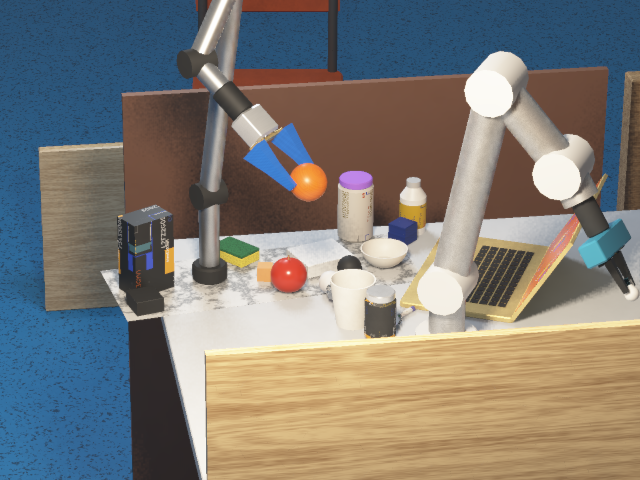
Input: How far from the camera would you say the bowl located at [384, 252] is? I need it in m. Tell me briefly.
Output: The camera is 5.26 metres from the bowl located at [384, 252].
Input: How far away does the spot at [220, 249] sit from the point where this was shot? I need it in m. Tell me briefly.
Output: 5.23 metres.
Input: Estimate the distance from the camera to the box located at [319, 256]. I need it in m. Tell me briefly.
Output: About 5.20 metres from the camera.
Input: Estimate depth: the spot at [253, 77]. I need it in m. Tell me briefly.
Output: Approximately 7.39 metres.
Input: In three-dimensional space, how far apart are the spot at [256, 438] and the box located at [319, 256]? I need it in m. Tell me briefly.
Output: roughly 1.01 metres
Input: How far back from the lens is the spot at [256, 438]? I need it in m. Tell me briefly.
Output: Approximately 4.24 metres.
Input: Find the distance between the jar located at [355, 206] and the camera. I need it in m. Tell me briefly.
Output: 5.28 metres.
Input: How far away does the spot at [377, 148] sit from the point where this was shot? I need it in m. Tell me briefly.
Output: That's 5.71 metres.
